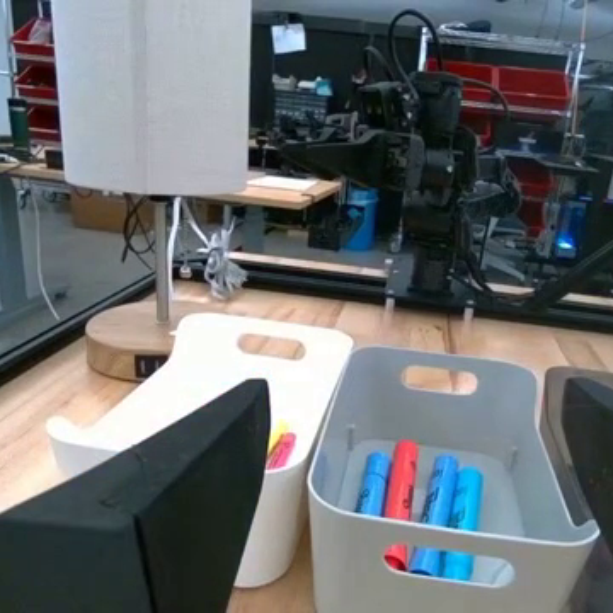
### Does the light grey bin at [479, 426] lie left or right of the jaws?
right

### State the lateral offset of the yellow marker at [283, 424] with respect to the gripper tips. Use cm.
8 centimeters to the left

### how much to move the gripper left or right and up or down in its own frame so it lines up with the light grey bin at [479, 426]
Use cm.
7 centimeters to the right, 17 centimeters down

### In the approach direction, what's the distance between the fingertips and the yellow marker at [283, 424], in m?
0.28 meters

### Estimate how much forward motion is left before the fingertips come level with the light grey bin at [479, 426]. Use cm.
27 centimeters

